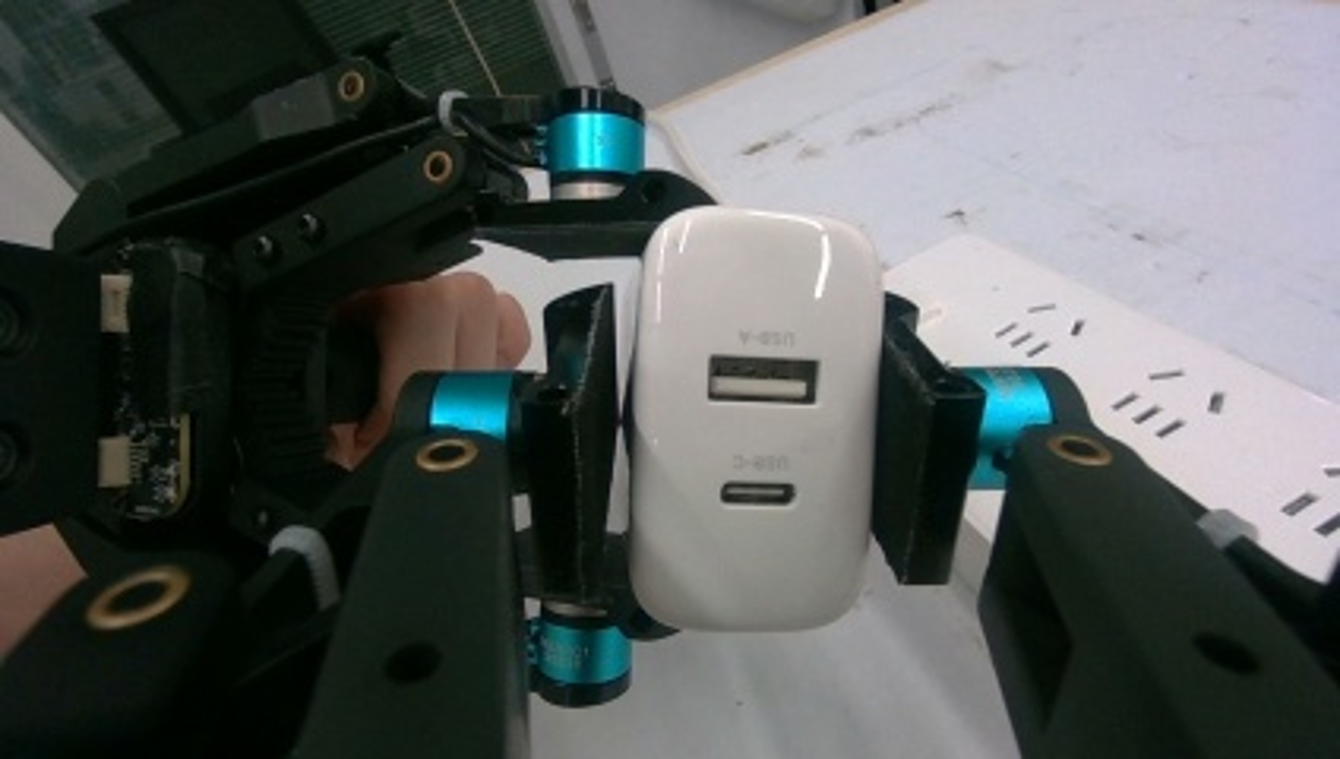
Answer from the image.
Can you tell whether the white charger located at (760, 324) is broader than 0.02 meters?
Yes
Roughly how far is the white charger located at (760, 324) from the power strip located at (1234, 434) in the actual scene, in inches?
~5.5 inches
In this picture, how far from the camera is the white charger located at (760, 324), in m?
~0.095 meters
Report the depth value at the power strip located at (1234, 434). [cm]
~16.1 centimeters
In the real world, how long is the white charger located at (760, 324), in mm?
~59 millimeters
